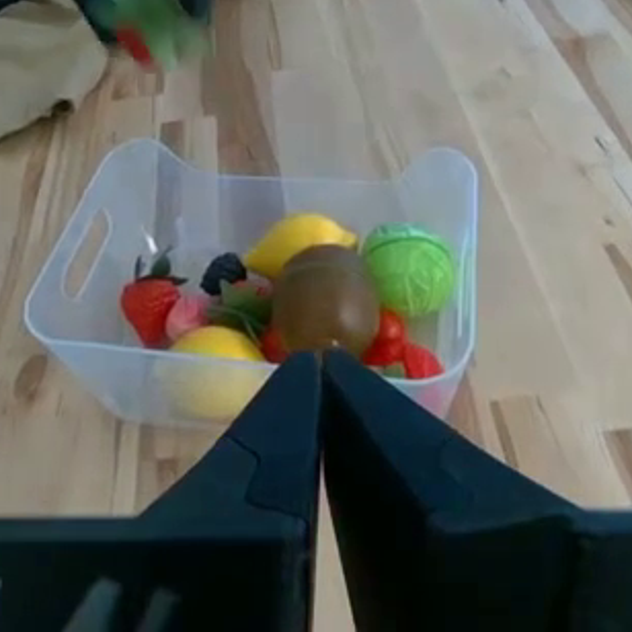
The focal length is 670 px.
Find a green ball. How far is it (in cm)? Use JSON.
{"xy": [415, 267], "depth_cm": 33.1}
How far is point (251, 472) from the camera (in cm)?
6.6
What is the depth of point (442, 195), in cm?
37.7
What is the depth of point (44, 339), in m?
0.29
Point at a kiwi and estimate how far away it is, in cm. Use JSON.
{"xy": [325, 296], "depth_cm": 31.4}
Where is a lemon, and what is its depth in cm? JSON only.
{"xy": [298, 241], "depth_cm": 36.5}
